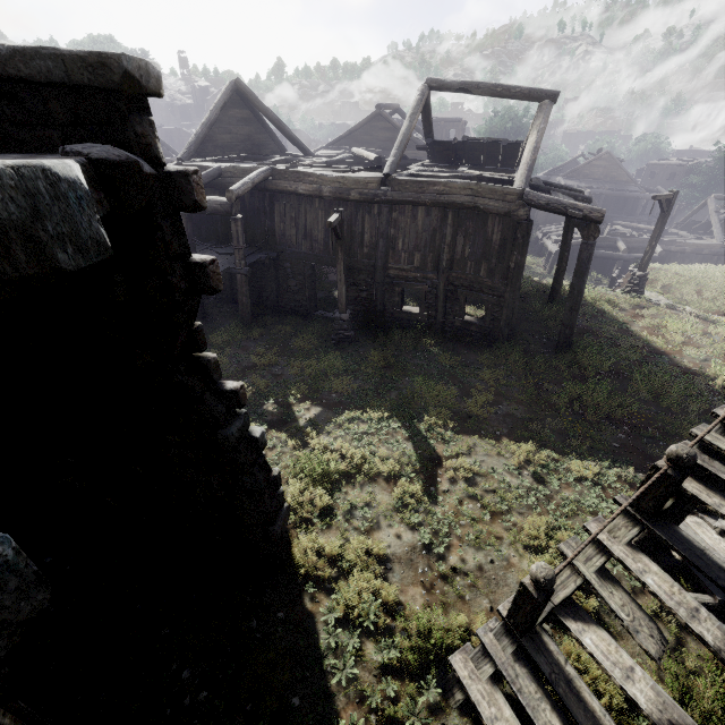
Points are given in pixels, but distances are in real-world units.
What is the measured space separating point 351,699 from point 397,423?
20.0 ft

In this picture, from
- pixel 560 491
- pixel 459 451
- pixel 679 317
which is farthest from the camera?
pixel 679 317

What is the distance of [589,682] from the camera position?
519 cm

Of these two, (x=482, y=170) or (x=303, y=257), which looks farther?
(x=482, y=170)

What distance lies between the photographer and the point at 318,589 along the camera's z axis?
20.4 ft

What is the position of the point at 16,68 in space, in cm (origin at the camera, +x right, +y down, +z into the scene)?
(-269, -228, 282)

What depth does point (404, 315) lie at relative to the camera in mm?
14547

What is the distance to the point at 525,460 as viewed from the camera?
898cm

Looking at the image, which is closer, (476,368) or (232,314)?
(476,368)

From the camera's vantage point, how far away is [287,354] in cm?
1316

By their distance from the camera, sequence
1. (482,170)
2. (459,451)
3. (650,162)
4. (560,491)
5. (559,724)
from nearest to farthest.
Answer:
(559,724), (560,491), (459,451), (482,170), (650,162)

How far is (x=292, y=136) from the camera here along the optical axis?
18.8 m

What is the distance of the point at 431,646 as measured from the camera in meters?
5.56

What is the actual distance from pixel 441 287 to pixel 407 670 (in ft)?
36.9

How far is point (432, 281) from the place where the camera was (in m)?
13.6

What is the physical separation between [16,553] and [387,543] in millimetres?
6909

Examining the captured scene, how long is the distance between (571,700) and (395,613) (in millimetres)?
2580

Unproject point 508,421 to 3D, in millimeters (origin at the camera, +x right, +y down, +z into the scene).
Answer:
(4088, 1670, 10180)

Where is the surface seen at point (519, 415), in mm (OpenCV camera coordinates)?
(4511, 1514, 10422)

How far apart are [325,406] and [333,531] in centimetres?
414

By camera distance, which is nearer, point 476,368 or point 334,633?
point 334,633

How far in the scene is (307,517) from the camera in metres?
7.44

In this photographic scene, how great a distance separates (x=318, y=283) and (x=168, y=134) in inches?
2048
